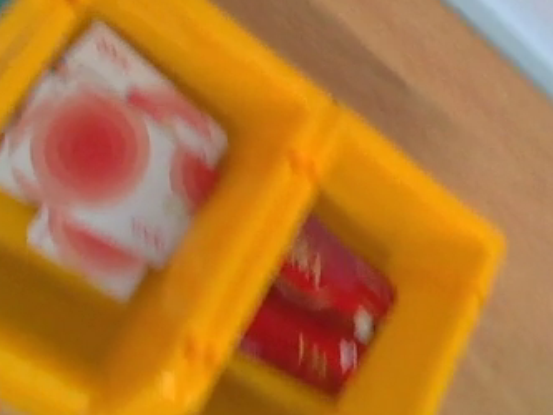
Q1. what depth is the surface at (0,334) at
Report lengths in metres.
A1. 0.281 metres

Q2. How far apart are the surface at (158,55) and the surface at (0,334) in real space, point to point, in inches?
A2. 5.6 inches

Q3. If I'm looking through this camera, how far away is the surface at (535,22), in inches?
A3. 16.9 inches

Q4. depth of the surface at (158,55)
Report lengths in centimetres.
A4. 30.6 centimetres

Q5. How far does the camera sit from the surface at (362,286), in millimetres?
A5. 349 millimetres

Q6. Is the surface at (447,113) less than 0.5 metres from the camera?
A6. yes

